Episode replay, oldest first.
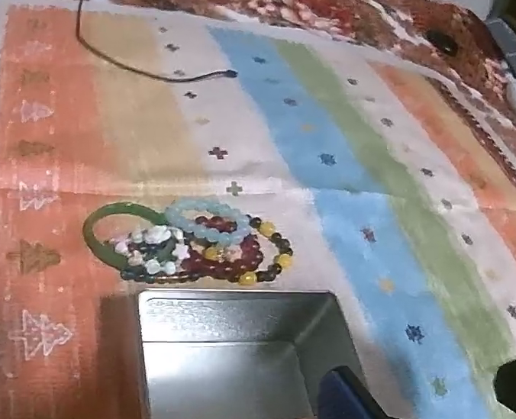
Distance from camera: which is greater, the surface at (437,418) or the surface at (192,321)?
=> the surface at (437,418)
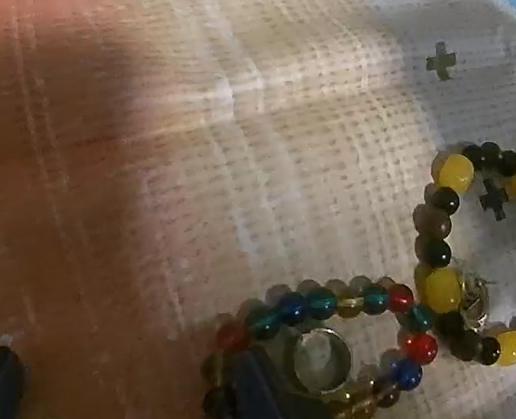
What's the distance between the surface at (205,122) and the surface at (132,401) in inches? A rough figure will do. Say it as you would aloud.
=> three inches
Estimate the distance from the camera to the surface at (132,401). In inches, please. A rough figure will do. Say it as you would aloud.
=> four inches
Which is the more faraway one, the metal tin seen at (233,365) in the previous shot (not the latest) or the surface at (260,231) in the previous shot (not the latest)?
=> the surface at (260,231) in the previous shot (not the latest)
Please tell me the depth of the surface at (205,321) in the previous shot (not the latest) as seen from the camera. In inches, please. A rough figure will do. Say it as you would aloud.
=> twelve inches
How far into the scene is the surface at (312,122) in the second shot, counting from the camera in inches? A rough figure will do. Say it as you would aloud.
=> six inches
